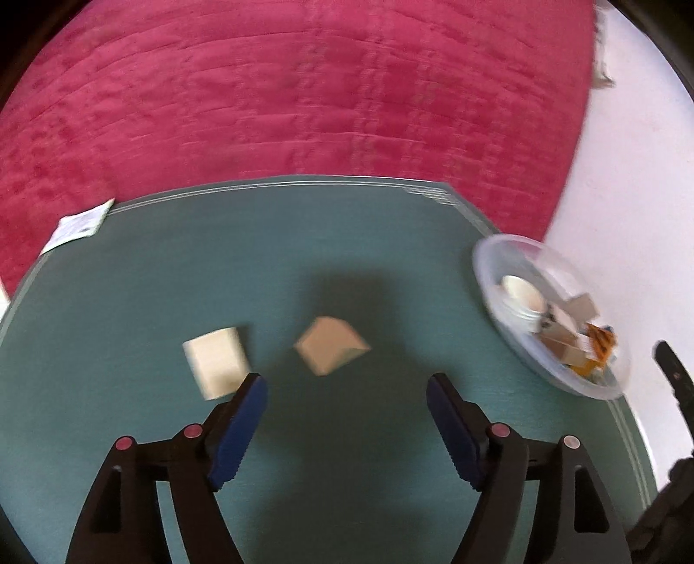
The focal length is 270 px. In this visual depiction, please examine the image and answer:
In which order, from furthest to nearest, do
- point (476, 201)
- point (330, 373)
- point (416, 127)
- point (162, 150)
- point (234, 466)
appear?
point (476, 201) > point (416, 127) > point (162, 150) > point (330, 373) > point (234, 466)

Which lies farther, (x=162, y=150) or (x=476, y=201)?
(x=476, y=201)

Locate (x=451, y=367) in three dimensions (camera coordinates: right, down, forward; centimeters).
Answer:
(7.7, 4.6, 18.1)

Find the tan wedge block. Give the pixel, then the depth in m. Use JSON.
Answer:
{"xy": [330, 350], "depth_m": 0.181}

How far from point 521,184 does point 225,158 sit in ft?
2.153

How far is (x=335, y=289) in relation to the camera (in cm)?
22.6

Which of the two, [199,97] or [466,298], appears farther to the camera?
[199,97]

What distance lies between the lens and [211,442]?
0.064 m

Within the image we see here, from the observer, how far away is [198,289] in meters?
0.209

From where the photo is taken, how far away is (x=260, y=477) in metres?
0.117

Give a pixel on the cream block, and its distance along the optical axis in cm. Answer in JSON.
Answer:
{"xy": [217, 362], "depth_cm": 14.6}

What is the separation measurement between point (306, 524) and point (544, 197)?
846 mm

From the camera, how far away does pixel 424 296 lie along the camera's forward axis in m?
0.233

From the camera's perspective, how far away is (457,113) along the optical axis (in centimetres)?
38.2

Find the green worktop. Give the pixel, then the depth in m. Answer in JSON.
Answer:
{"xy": [123, 383], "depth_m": 0.136}

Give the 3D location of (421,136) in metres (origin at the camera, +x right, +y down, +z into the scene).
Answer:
(0.139, -0.312, 0.410)

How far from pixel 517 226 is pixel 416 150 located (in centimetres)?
39.1

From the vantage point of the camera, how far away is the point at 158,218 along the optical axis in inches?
11.37

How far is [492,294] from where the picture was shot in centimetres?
19.1

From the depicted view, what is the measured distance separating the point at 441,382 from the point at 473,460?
3.6 centimetres
